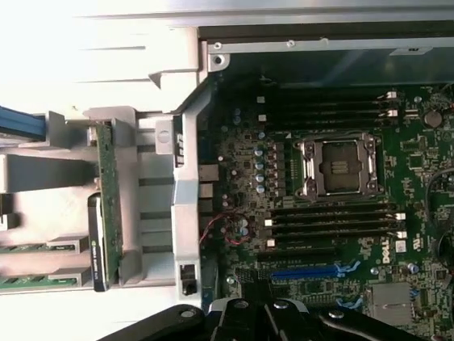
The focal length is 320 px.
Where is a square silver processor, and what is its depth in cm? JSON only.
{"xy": [339, 162], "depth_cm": 36.2}
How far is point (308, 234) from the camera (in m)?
0.359
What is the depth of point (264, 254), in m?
0.353
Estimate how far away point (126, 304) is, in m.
0.369
